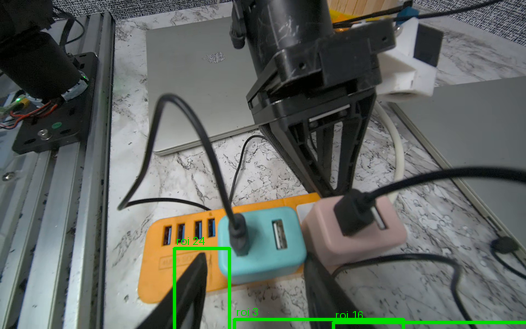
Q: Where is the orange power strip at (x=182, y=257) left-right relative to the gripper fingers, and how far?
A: Left 5.1cm.
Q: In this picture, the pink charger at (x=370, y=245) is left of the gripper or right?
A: Right.
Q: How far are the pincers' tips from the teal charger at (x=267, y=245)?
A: 1.8cm.
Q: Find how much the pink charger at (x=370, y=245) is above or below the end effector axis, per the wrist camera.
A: Up 1.8cm.
